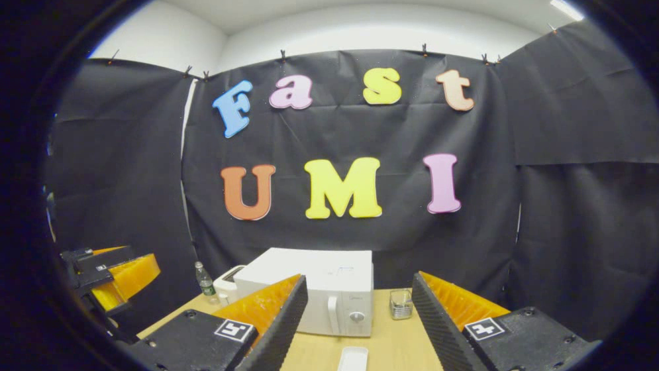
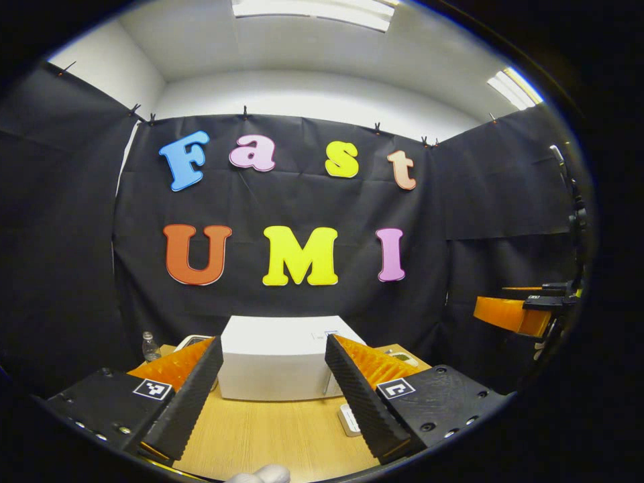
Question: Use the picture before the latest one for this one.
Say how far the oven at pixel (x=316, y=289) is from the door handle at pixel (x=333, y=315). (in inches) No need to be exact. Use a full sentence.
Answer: Taking depth into account, the oven at pixel (x=316, y=289) and the door handle at pixel (x=333, y=315) are 4 inches apart.

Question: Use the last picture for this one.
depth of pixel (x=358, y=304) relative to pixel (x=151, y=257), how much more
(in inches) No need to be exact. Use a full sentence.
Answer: The additional distance from the camera to pixel (x=358, y=304), beyond pixel (x=151, y=257), is 11 inches.

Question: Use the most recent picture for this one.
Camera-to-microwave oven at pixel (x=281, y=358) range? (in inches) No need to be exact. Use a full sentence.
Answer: The range from the camera to the microwave oven at pixel (x=281, y=358) is 17 inches.

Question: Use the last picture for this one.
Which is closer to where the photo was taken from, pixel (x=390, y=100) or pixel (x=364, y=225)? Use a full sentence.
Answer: The nearer to the camera, of pixel (x=390, y=100) and pixel (x=364, y=225), is pixel (x=364, y=225).

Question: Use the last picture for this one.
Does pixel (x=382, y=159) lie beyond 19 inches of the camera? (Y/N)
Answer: Y

